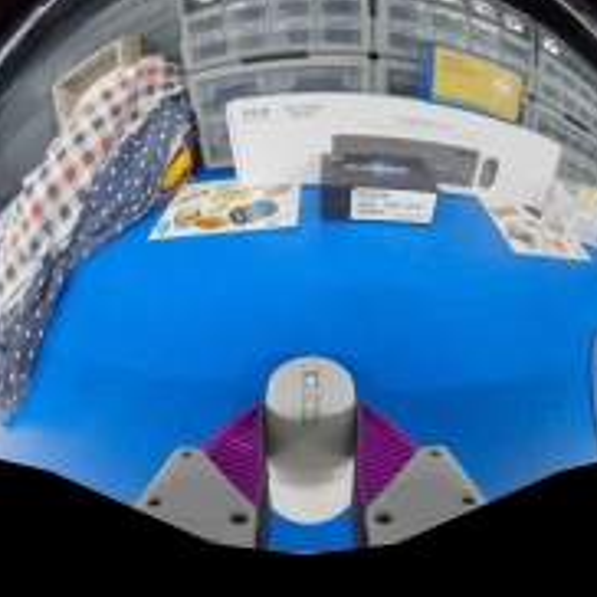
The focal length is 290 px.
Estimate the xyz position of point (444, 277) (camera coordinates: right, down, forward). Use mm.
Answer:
(151, -22, 271)

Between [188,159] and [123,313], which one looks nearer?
[123,313]

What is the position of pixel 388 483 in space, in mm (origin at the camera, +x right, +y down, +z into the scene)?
(29, 60, 75)

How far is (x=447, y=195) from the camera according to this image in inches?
14.71

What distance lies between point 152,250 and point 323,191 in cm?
22.7

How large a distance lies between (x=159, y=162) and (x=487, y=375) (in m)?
0.485

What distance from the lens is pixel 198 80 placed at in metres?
0.326

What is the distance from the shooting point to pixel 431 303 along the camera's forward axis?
0.823 ft

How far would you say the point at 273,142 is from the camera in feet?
1.154

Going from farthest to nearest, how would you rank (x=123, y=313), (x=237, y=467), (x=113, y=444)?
(x=123, y=313) > (x=113, y=444) > (x=237, y=467)

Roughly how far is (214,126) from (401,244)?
0.344 metres

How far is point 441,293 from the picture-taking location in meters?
0.257

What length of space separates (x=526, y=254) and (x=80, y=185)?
0.622 metres

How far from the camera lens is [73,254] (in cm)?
32.8

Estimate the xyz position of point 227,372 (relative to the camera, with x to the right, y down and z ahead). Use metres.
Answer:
(-0.057, 0.060, 0.224)

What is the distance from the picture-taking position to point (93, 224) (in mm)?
332

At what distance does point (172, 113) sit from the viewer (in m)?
0.354

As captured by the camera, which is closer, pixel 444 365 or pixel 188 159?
pixel 444 365

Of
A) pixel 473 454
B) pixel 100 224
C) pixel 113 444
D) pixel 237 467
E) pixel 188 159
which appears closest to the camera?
pixel 237 467

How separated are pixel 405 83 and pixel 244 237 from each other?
0.325 meters

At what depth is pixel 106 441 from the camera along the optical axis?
182 millimetres

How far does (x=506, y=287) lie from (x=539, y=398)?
13.3 centimetres

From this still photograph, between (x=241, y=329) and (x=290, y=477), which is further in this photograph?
(x=241, y=329)
